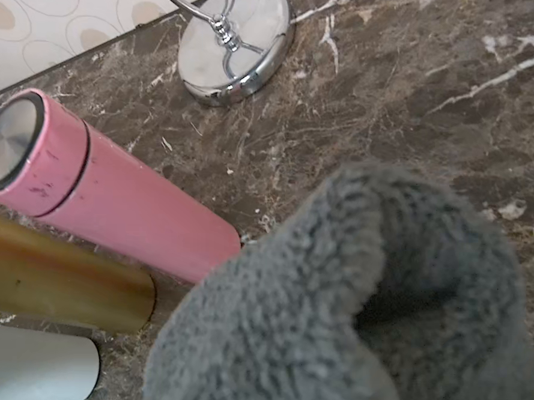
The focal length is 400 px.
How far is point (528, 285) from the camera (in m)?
0.265
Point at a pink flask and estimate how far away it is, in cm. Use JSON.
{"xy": [54, 169], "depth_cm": 21.3}
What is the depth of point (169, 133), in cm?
48.6
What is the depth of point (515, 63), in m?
0.312
